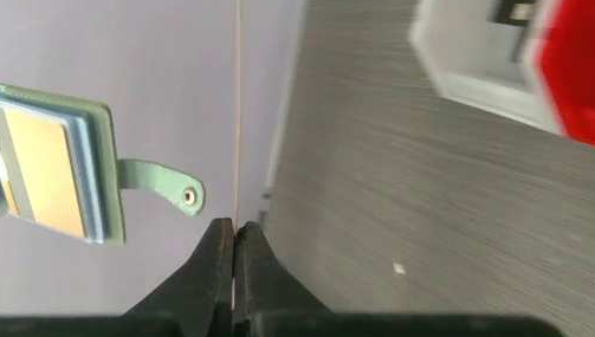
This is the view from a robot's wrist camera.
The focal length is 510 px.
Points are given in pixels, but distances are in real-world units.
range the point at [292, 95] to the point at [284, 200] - 5.9 inches
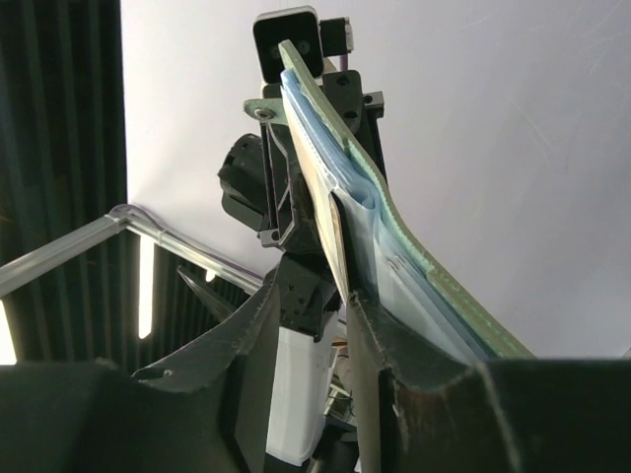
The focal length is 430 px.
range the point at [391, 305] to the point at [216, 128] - 26.0 inches
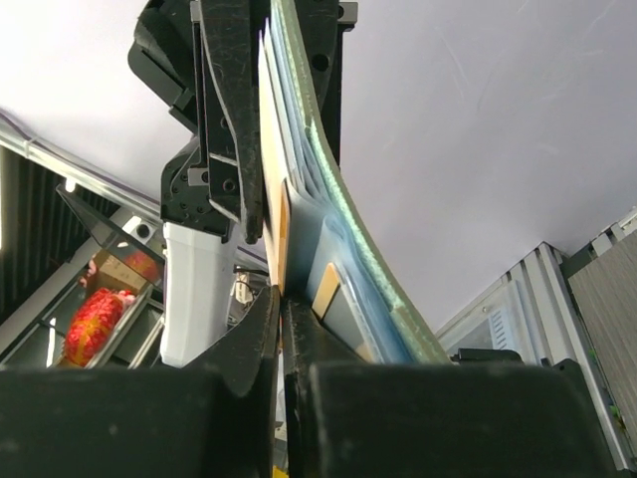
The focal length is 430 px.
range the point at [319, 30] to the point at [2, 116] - 30.0 inches
